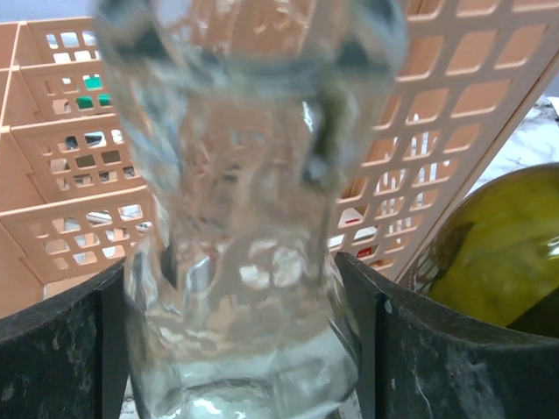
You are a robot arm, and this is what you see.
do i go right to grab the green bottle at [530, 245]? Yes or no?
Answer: yes
